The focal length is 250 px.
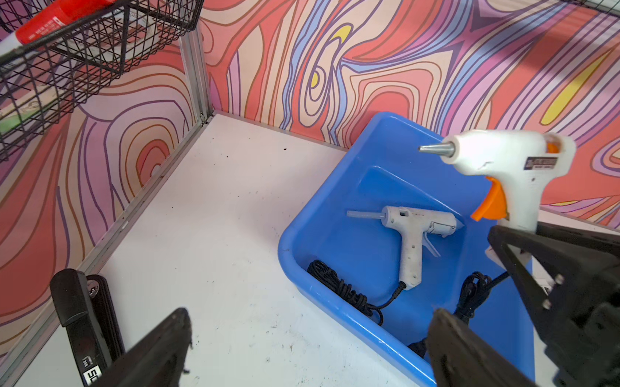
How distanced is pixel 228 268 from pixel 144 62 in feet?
1.197

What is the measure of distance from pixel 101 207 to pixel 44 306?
0.146 meters

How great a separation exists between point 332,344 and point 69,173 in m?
0.439

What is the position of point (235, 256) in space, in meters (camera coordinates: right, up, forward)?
(-0.124, -0.098, 0.415)

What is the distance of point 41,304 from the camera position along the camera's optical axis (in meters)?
0.353

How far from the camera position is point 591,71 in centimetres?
43.1

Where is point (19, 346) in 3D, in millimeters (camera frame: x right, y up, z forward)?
(-377, -185, 325)

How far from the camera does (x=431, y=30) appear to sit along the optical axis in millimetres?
437

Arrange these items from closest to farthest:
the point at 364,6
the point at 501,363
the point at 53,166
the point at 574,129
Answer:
the point at 501,363 → the point at 53,166 → the point at 364,6 → the point at 574,129

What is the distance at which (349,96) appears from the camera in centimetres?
54.8

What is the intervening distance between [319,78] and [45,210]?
49.8 cm

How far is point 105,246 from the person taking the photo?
409 millimetres

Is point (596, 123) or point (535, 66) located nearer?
point (535, 66)

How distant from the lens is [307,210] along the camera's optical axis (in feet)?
1.121

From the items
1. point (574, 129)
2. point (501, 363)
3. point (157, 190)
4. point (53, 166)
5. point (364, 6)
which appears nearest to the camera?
point (501, 363)

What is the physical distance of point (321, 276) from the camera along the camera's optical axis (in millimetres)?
390

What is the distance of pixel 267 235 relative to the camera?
445 millimetres

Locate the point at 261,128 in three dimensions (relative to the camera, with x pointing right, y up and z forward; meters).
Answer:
(-0.119, 0.151, 0.601)

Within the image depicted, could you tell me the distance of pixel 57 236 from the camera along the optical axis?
352mm

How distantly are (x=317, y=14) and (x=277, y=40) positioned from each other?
0.094 metres

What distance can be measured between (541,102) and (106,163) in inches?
31.73

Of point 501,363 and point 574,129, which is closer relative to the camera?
point 501,363

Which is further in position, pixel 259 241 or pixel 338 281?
pixel 259 241
